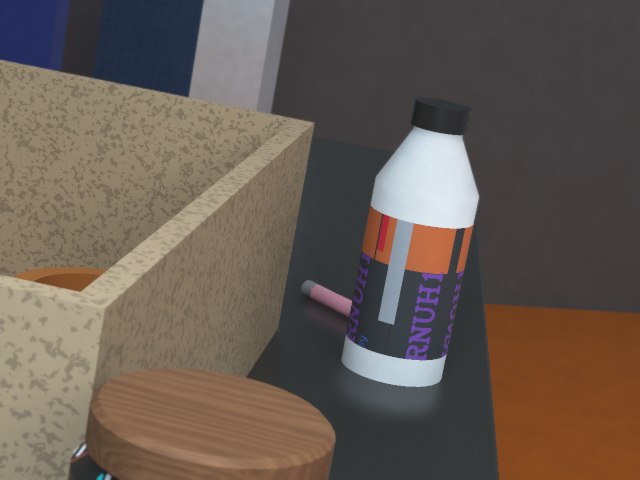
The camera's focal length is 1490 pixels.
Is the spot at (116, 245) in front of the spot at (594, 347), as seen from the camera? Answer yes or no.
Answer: Yes.
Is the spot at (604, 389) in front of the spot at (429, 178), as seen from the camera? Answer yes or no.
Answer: No.
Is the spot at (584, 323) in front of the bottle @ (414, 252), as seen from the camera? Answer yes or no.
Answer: No.
